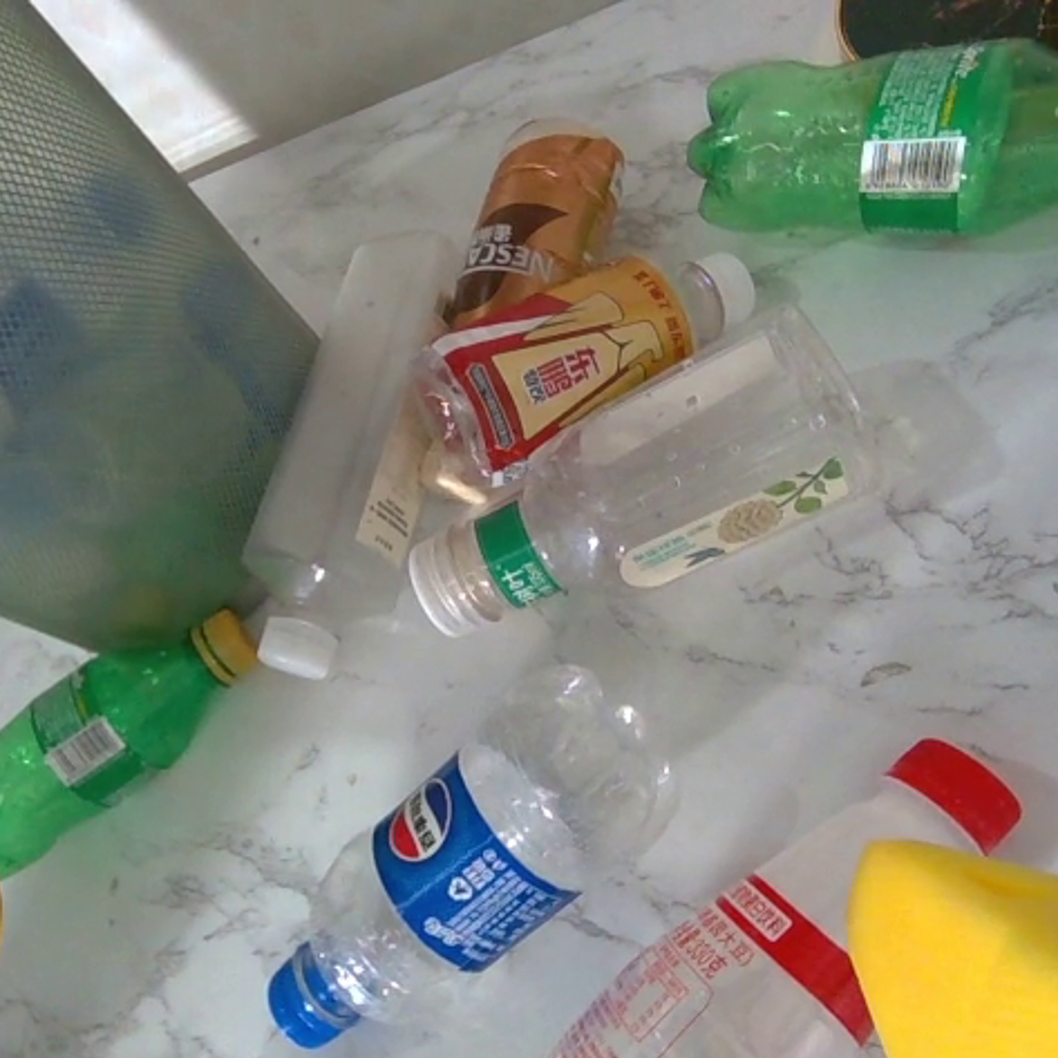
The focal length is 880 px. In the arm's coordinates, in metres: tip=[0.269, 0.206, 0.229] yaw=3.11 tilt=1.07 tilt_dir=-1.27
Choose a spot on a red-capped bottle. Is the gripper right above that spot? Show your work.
Red-capped bottle: pixel (777, 940)
Spot straight below the gripper: (771, 996)
Offset right in the image ≈ 0.004 m
Offset up in the image ≈ 0.013 m
Image right, in the arm's axes = (cos(yaw), sin(yaw)) = (cos(3.11), sin(3.11)) = (-1.000, 0.032)
Image up, in the arm's axes = (-sin(yaw), cos(yaw)) = (-0.032, -1.000)
Move = offset right × image right + offset up × image up = 0.004 × (-1.000, 0.032) + 0.013 × (-0.032, -1.000) = (-0.004, -0.013) m
Goal = tip + move = (0.269, 0.206) + (-0.004, -0.013) = (0.265, 0.193) m
Length of the move = √((-0.004)² + (-0.013)²) = 0.014 m
Lined up (within 0.02 m)? 0.014 < 0.02, so yes
